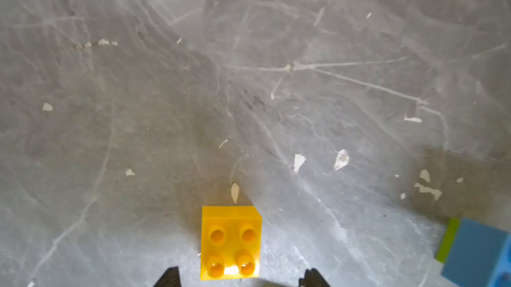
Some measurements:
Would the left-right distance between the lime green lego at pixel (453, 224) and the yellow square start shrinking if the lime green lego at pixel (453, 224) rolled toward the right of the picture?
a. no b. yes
a. no
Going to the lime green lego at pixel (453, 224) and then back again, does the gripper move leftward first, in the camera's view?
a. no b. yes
a. no
